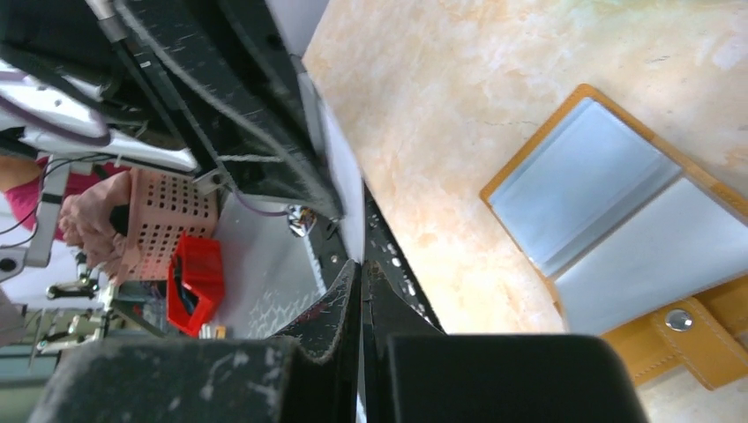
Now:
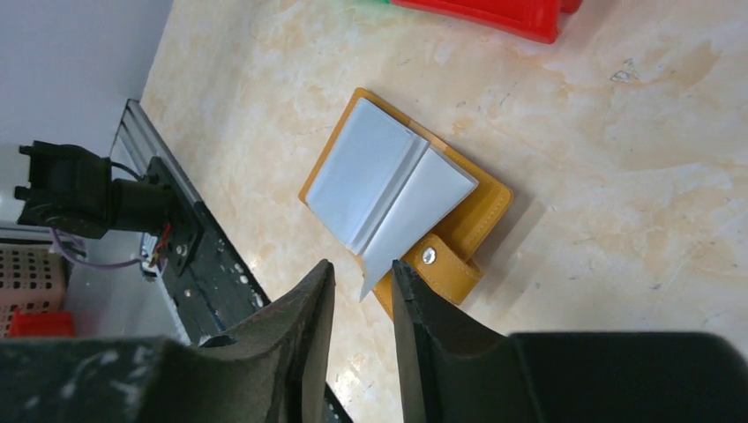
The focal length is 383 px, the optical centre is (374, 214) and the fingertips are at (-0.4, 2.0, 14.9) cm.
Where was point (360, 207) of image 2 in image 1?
[563, 226]
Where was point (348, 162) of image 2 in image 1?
[556, 171]
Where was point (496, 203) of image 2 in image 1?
out of view
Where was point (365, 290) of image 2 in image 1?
[568, 325]
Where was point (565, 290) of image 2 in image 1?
out of view
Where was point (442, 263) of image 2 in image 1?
[701, 335]
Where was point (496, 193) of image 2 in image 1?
out of view
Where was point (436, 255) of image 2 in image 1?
[693, 323]
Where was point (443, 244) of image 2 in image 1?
[707, 314]
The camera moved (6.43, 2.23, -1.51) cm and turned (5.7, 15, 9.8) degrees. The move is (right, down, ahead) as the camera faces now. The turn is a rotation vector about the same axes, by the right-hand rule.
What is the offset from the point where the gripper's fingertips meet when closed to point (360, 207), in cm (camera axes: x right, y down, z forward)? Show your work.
Match in image 1: (563, 226)
Lens distortion: small
With the camera's turn undone = (563, 226) rotated by (-5.7, -15, -9.8) degrees = (454, 240)
Parallax in x = 454 - 360 = 94 px
Pixels from centre = 454 - 374 = 80 px
Depth = (focal length * move right - pixels from centre * move ahead) / parallax = (383 * 6.43 - 80 * (-1.51)) / 94 = (2462.69 - (-120.8)) / 94 = 2583.49 / 94 = 27.5 cm
Right of the camera = (x - centre x) * depth / focal length = (360 - 374) * 27.5 / 383 = -1.0 cm
Down from the camera = (y - centre y) * depth / focal length = (207 - 214) * 27.5 / 383 = -0.5 cm
From the fingertips = (right, down, depth) - fingertips = (-1.0, -0.5, 27.5) - (-0.4, 2.0, 14.9) = (-0.6, -2.5, 12.6) cm
Would closing now pinch that exact spot? no
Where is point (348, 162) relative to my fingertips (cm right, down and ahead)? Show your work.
Match in image 1: (556, 171)
Lens distortion: small
With the camera's turn undone = (556, 171) rotated by (-5.7, -15, -9.8) degrees = (438, 192)
Parallax in x = 438 - 348 = 90 px
Pixels from centre = 438 - 374 = 64 px
Depth = (focal length * move right - pixels from centre * move ahead) / parallax = (383 * 6.43 - 64 * (-1.51)) / 90 = (2462.69 - (-96.64)) / 90 = 2559.33 / 90 = 28.4 cm
Right of the camera = (x - centre x) * depth / focal length = (348 - 374) * 28.4 / 383 = -1.9 cm
Down from the camera = (y - centre y) * depth / focal length = (162 - 214) * 28.4 / 383 = -3.9 cm
From the fingertips = (right, down, depth) - fingertips = (-1.9, -3.9, 28.4) - (-0.4, 2.0, 14.9) = (-1.5, -5.9, 13.5) cm
Would closing now pinch that exact spot? no
